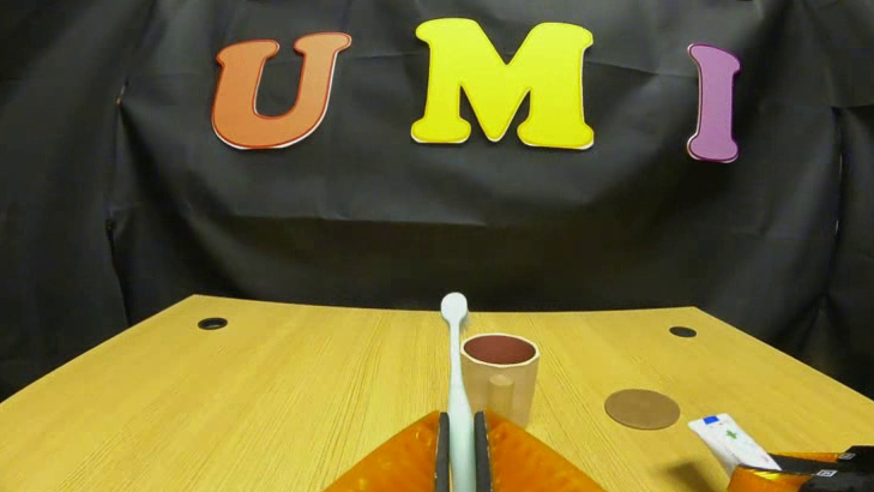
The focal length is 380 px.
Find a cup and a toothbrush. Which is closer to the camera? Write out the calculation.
Cup: at (499, 372), depth ≈ 30.9 cm
Toothbrush: at (457, 394), depth ≈ 15.0 cm
Comparison: 15.0 < 30.9
Closer: toothbrush
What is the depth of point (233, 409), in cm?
32.2
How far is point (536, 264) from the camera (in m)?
0.710
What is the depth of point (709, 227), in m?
0.690
